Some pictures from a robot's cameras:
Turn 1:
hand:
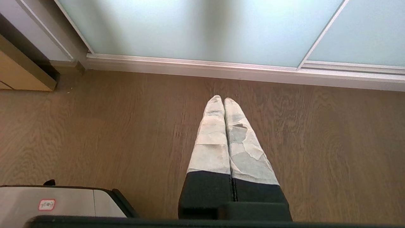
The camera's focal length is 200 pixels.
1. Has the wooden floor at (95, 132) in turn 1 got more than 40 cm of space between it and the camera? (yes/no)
yes
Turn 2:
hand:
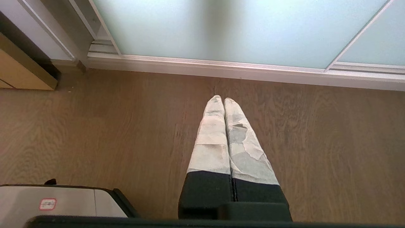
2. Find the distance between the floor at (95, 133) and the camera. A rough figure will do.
Estimated at 75 cm.
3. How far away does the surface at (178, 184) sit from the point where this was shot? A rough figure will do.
About 69 cm.
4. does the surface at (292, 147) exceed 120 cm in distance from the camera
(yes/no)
no
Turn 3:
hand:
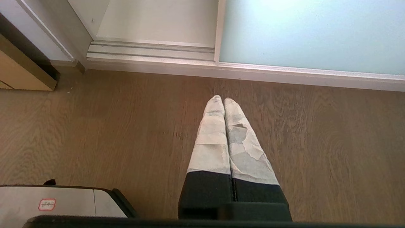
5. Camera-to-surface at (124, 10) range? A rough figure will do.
That's 89 cm.
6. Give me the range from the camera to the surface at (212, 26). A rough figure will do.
I'd say 87 cm.
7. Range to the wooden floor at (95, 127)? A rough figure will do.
Roughly 76 cm from the viewpoint.
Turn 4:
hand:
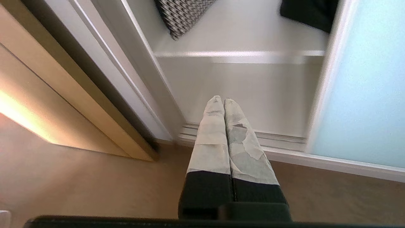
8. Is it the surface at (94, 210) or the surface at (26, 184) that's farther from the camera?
That's the surface at (26, 184).
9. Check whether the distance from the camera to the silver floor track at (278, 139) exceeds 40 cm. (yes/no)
yes
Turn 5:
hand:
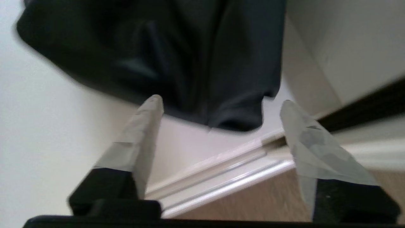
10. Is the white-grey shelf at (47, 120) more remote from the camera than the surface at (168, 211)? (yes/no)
no
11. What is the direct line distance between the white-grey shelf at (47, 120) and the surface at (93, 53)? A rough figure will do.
Straight line: 18 cm.
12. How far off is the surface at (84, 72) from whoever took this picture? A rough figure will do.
Its depth is about 22 cm.
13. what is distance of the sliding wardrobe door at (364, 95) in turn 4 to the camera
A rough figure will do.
51 cm, roughly.
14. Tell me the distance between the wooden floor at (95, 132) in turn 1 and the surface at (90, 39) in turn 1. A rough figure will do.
roughly 34 cm
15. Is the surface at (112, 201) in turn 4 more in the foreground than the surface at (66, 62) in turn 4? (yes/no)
no
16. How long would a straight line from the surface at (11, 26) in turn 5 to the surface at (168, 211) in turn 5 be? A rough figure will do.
They're about 63 cm apart.
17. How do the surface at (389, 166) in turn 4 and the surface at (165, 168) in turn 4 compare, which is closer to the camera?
The surface at (389, 166) in turn 4 sits closer.
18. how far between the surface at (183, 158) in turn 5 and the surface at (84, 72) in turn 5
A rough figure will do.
Close to 55 cm.
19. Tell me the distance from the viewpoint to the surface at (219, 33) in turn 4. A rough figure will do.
75 cm or so.
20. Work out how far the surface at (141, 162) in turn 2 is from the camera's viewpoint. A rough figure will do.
It's 71 cm away.
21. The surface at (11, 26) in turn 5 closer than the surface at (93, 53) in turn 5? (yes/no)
no
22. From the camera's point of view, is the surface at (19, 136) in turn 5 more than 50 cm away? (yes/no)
no
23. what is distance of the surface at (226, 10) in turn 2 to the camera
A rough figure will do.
58 cm, roughly.
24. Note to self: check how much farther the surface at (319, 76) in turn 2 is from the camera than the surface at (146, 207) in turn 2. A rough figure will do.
The surface at (319, 76) in turn 2 is 15 cm farther back.
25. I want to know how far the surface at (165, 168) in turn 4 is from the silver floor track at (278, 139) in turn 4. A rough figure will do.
I get 58 cm.
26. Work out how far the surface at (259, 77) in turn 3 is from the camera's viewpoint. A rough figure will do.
Roughly 84 cm.
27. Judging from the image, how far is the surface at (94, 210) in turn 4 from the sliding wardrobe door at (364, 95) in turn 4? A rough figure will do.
Somewhere around 121 cm.
